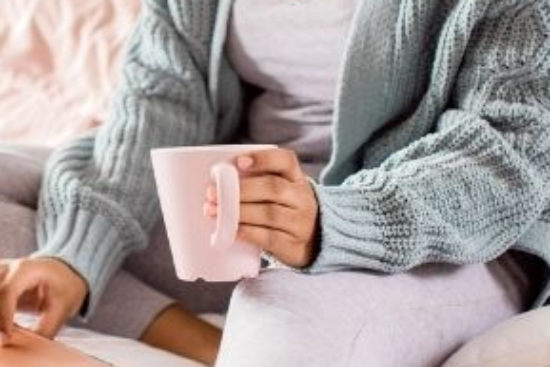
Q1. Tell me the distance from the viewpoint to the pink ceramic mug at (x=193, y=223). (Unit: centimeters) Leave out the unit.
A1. 149

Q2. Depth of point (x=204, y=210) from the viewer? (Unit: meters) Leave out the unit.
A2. 1.49

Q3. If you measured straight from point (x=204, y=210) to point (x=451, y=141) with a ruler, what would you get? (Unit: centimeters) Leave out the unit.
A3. 27

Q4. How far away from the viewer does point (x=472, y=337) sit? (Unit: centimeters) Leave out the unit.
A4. 165

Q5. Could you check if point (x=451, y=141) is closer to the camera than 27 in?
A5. no

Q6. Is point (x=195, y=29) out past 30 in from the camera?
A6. yes

